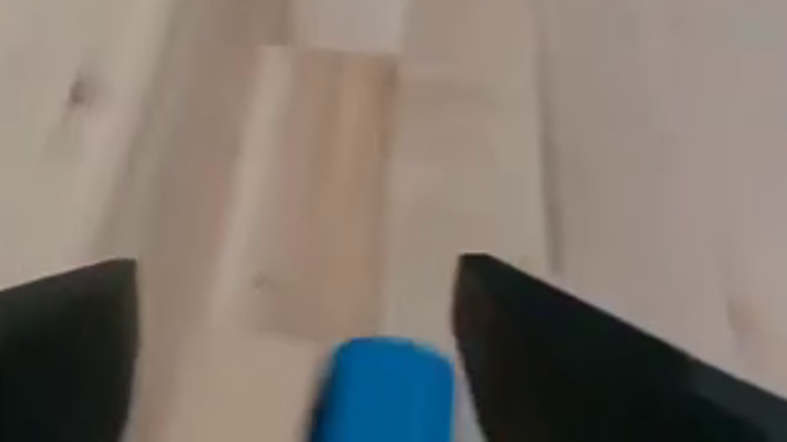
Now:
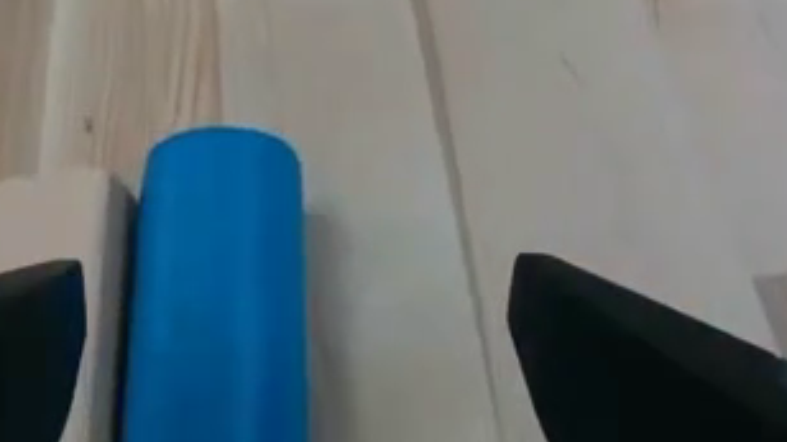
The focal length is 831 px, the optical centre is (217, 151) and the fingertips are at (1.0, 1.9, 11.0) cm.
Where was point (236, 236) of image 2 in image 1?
out of view
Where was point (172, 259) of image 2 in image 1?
out of view
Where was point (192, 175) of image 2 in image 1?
[373, 383]
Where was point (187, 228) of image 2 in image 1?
[365, 439]
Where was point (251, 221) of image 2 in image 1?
[420, 436]
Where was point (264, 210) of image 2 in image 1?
[426, 431]
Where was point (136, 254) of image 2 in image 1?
out of view
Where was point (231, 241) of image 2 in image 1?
out of view
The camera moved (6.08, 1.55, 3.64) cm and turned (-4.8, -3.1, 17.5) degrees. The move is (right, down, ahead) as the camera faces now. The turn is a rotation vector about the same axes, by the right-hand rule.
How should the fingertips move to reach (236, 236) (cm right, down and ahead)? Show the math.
Match in image 1: out of view, so can't triangulate
Depth by eye ~ 13.5 cm
Right of the camera = (x - centre x) * depth / focal length = (236 - 217) * 13.5 / 831 = 0.3 cm
Down from the camera = (y - centre y) * depth / focal length = (236 - 151) * 13.5 / 831 = 1.4 cm
Offset = (right, down, depth) - fingertips = (0.3, 1.4, 13.5) - (1.0, 1.9, 11.0) = (-0.7, -0.5, 2.5) cm
If I closed now, would that point be between the fingertips? no
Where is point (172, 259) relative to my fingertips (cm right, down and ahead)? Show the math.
Match in image 1: out of view, so can't triangulate
Depth by eye ~ 13.6 cm
Right of the camera = (x - centre x) * depth / focal length = (172 - 217) * 13.6 / 831 = -0.7 cm
Down from the camera = (y - centre y) * depth / focal length = (259 - 151) * 13.6 / 831 = 1.8 cm
Offset = (right, down, depth) - fingertips = (-0.7, 1.8, 13.6) - (1.0, 1.9, 11.0) = (-1.7, -0.1, 2.6) cm
If I closed now, would that point be between the fingertips? no
